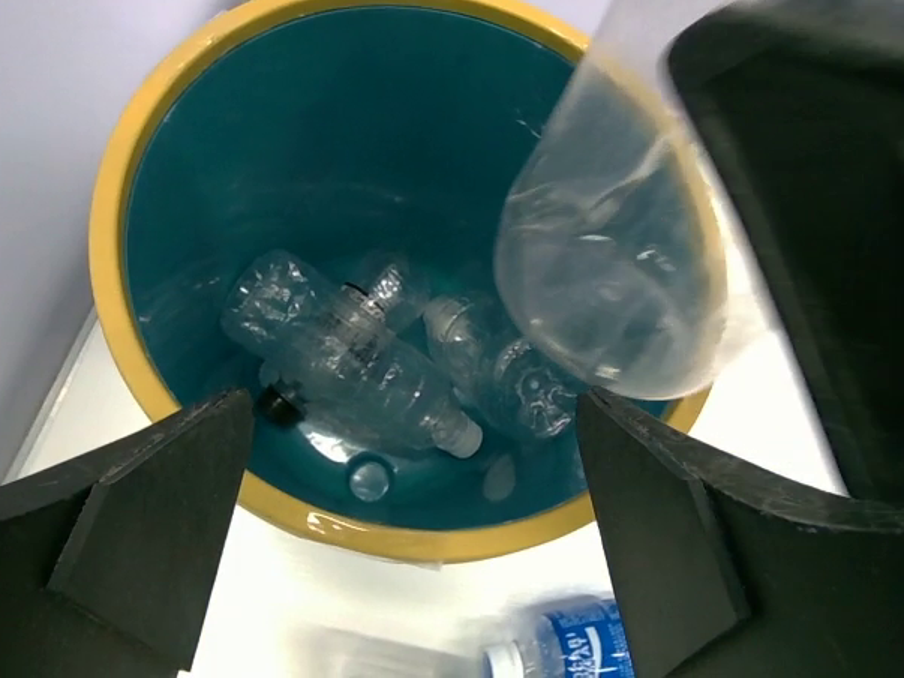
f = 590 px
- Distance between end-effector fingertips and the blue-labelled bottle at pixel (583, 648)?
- 0.326 m away.
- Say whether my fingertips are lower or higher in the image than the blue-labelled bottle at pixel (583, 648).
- In the image, the fingertips appear higher than the blue-labelled bottle at pixel (583, 648).
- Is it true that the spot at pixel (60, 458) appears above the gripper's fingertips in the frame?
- No.
